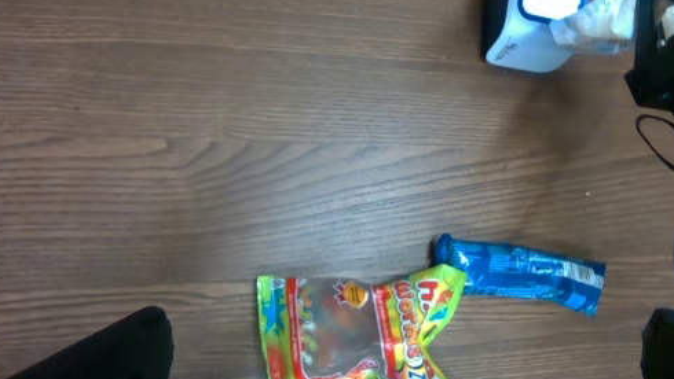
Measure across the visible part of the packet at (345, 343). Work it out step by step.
Actual size: about 14.5 cm
Edge pixels: (262, 343), (431, 343)
Size in pixels = 431 - 262 = 169 px
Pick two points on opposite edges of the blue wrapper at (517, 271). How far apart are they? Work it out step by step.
Actual size: about 4.8 cm
Edge pixels: (514, 296), (522, 246)
Size in pixels = sqrt((522 - 514)^2 + (296 - 246)^2) = 51 px
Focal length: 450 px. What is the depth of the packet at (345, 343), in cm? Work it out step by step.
Depth = focal length * actual size / size in pixels = 450 * 14.5 / 169 = 38.6 cm
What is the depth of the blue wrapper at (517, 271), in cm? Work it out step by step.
Depth = focal length * actual size / size in pixels = 450 * 4.8 / 51 = 42.4 cm
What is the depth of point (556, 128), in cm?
50.1
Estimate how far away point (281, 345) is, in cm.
36.0
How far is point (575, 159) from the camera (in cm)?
50.1
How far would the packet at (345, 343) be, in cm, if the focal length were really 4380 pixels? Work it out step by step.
Depth = focal length * actual size / size in pixels = 4380 * 14.5 / 169 = 375.8 cm
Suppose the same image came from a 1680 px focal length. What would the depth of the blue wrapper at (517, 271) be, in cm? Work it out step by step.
Depth = focal length * actual size / size in pixels = 1680 * 4.8 / 51 = 158.1 cm
